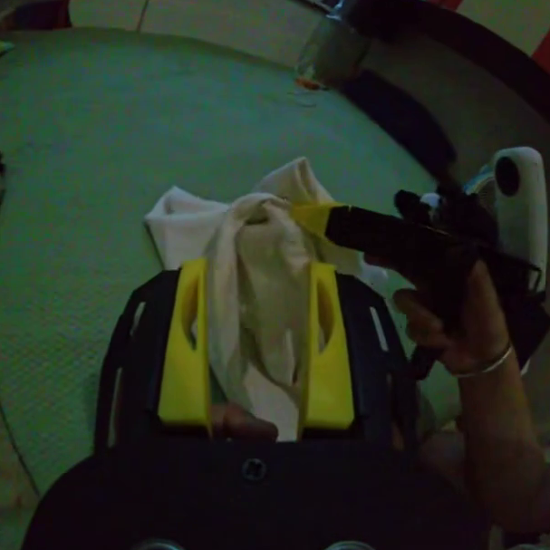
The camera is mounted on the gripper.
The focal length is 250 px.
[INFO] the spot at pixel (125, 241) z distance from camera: 382 mm
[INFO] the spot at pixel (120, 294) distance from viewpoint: 340 mm
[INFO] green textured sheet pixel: (120, 105)
